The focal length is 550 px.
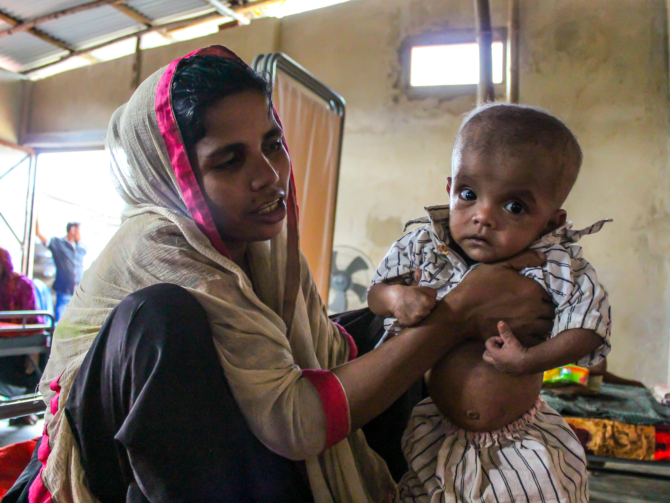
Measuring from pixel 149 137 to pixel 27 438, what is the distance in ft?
12.6

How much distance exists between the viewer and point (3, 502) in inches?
46.9

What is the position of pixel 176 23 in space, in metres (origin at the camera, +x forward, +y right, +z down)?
(7.63, -2.17, -3.13)

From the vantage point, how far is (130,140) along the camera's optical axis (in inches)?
45.5

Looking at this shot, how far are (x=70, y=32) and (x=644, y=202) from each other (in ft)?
25.0

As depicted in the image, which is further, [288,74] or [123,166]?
[288,74]

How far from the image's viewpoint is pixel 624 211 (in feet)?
17.6

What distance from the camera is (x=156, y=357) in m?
0.84

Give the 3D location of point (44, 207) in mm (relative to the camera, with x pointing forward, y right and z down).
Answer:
(10413, -5356, -813)

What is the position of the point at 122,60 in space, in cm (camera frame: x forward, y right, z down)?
(772, -292, -263)

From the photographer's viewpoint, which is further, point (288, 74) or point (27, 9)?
point (27, 9)

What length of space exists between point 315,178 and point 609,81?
12.4 ft

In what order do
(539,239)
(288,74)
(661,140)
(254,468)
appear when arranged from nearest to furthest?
1. (254,468)
2. (539,239)
3. (288,74)
4. (661,140)

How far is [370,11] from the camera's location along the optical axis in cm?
644

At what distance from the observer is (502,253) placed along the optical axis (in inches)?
43.3

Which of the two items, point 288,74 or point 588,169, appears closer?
point 288,74

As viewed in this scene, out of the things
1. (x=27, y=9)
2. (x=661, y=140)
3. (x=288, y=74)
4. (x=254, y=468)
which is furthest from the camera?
(x=27, y=9)

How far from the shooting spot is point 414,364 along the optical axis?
1007mm

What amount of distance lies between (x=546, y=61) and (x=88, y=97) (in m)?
6.21

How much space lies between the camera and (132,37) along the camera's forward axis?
26.2ft

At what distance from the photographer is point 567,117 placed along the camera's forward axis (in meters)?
5.54

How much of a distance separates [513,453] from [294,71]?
2474mm

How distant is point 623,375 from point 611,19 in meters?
3.62
